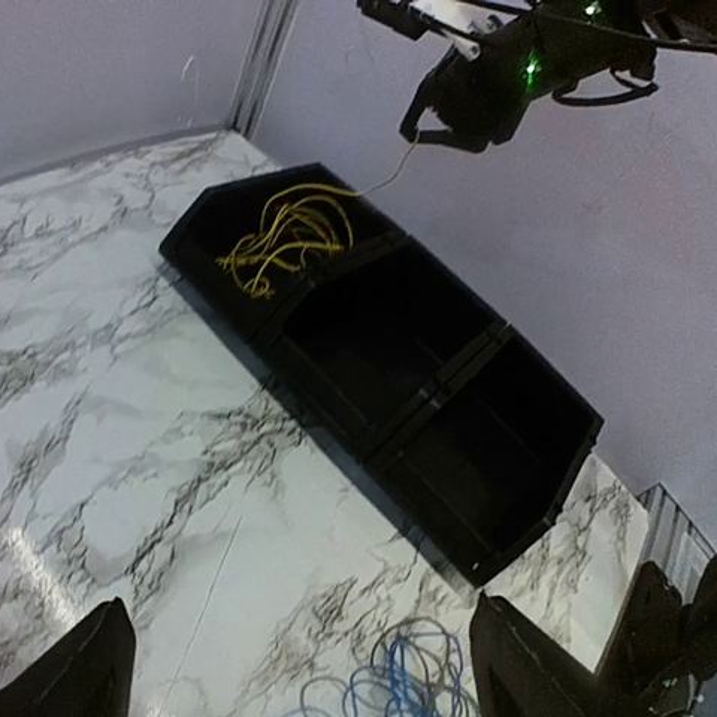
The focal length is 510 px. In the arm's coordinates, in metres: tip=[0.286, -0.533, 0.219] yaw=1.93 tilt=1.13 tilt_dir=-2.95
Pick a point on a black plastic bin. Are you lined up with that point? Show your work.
Black plastic bin: pixel (483, 466)
Going straight down, the gripper lands at: (186, 676)
Gap right in the image ~ 0.234 m
Gap up in the image ~ 0.168 m
Image right, in the arm's axes = (cos(yaw), sin(yaw)) = (cos(1.93), sin(1.93)) = (-0.352, 0.936)
Image up, in the arm's axes = (-sin(yaw), cos(yaw)) = (-0.936, -0.352)
Move = gap right * image right + gap up * image up = 0.234 * (-0.352, 0.936) + 0.168 * (-0.936, -0.352) = (-0.240, 0.160) m
Target = tip + move = (0.286, -0.533) + (-0.240, 0.160) = (0.046, -0.373) m
Length of the move = sqrt((-0.240)**2 + 0.160**2) = 0.288 m
Lined up (within 0.02 m)? 0.288 >= 0.02, so no
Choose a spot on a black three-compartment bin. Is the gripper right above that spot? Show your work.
Black three-compartment bin: pixel (435, 395)
Going straight down, the gripper lands at: (186, 676)
Gap right in the image ~ 0.138 m
Gap up in the image ~ 0.171 m
Image right, in the arm's axes = (cos(yaw), sin(yaw)) = (cos(1.93), sin(1.93)) = (-0.352, 0.936)
Image up, in the arm's axes = (-sin(yaw), cos(yaw)) = (-0.936, -0.352)
Move = gap right * image right + gap up * image up = 0.138 * (-0.352, 0.936) + 0.171 * (-0.936, -0.352) = (-0.209, 0.069) m
Target = tip + move = (0.286, -0.533) + (-0.209, 0.069) = (0.077, -0.464) m
Length of the move = sqrt((-0.209)**2 + 0.069**2) = 0.220 m
Lined up (within 0.02 m)? 0.220 >= 0.02, so no
